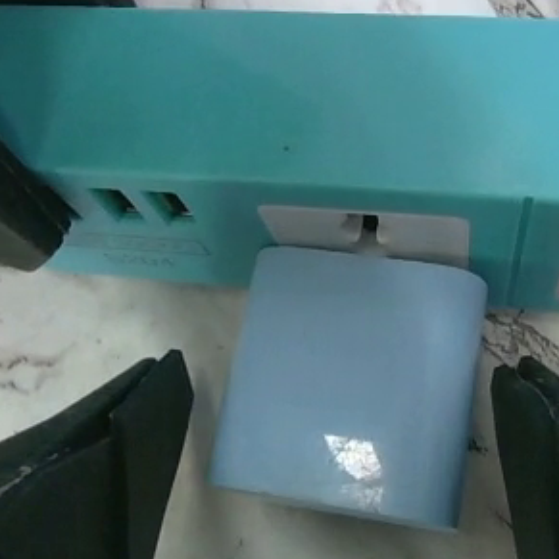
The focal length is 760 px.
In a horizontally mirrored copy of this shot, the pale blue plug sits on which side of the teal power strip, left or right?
right
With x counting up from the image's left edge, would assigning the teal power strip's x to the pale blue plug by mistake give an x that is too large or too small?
too large
